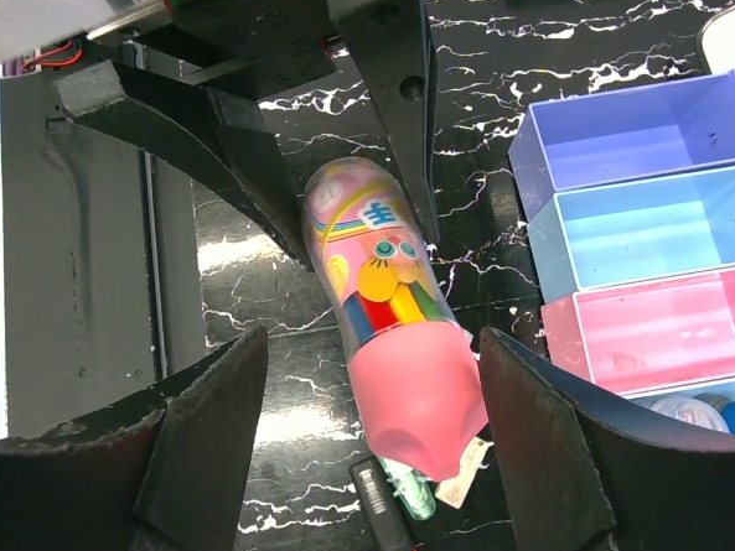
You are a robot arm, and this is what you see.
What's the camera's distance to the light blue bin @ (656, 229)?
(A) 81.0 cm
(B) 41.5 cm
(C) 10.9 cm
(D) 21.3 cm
(B) 41.5 cm
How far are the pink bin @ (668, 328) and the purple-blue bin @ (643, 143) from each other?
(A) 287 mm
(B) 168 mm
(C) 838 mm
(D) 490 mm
(B) 168 mm
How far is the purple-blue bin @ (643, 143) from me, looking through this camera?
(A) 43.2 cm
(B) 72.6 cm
(A) 43.2 cm
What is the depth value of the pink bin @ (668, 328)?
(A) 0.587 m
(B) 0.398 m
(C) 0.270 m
(B) 0.398 m
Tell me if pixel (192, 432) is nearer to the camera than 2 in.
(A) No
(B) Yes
(A) No
